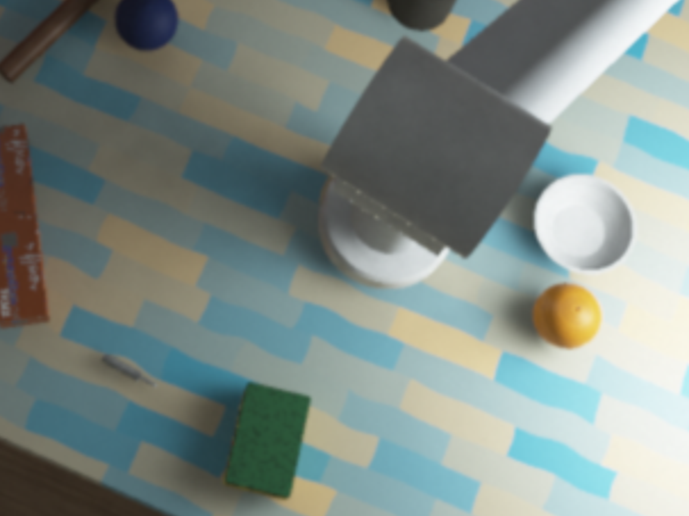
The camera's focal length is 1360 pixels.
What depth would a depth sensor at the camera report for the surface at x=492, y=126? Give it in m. Approx. 0.85 metres.
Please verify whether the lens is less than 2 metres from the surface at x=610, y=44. Yes.
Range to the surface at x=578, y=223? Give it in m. Approx. 1.42 metres.
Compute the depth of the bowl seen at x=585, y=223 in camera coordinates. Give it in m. Approx. 1.43 metres.
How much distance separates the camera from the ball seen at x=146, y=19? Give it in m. Approx. 1.35 metres.
